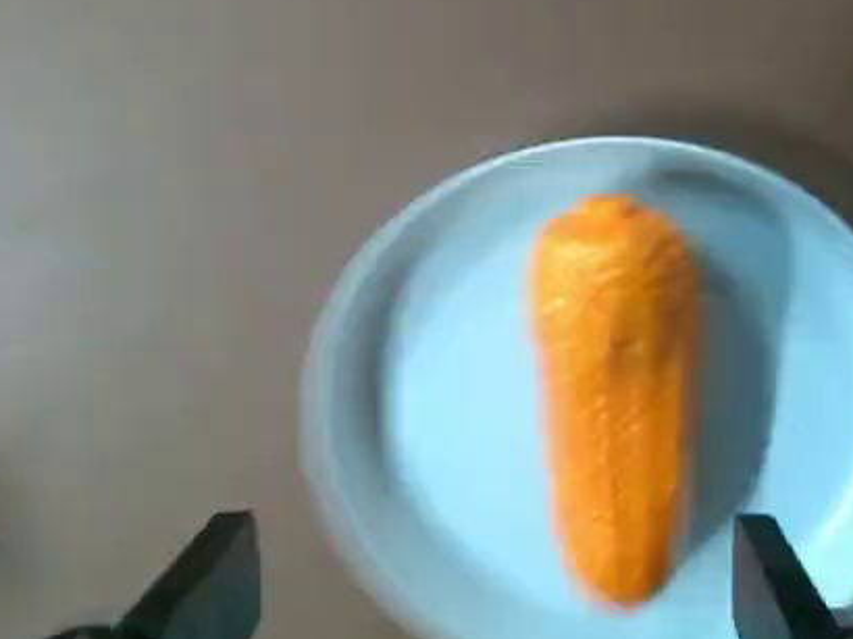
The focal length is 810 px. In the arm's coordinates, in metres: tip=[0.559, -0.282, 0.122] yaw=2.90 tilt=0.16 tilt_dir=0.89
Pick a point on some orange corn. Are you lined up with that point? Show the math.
Orange corn: at (614, 267)
Spot straight below the gripper: (535, 361)
Gap right in the image ≈ 0.022 m
Gap up in the image ≈ 0.032 m
Image right, in the arm's axes = (cos(yaw), sin(yaw)) = (cos(2.90), sin(2.90)) = (-0.971, 0.239)
Image up, in the arm's axes = (-sin(yaw), cos(yaw)) = (-0.239, -0.971)
Move = gap right × image right + gap up × image up = 0.022 × (-0.971, 0.239) + 0.032 × (-0.239, -0.971) = (-0.029, -0.026) m
New position = tip + move = (0.559, -0.282) + (-0.029, -0.026) = (0.530, -0.308) m
Length of the move = √((-0.029)² + (-0.026)²) = 0.039 m
Lined up (within 0.02 m)? 0.039 ≥ 0.02, so no
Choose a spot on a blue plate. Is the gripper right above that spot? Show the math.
Blue plate: at (425, 463)
Spot straight below the gripper: (535, 361)
Gap right in the image ≈ -0.041 m
Gap up in the image ≈ -0.053 m
Image right, in the arm's axes = (cos(yaw), sin(yaw)) = (cos(2.90), sin(2.90)) = (-0.971, 0.239)
Image up, in the arm's axes = (-sin(yaw), cos(yaw)) = (-0.239, -0.971)
Move = gap right × image right + gap up × image up = -0.041 × (-0.971, 0.239) + (-0.053) × (-0.239, -0.971) = (0.052, 0.042) m
New position = tip + move = (0.559, -0.282) + (0.052, 0.042) = (0.611, -0.240) m
Length of the move = √(0.052² + 0.042²) = 0.067 m
Lined up (within 0.02 m)? 0.067 ≥ 0.02, so no
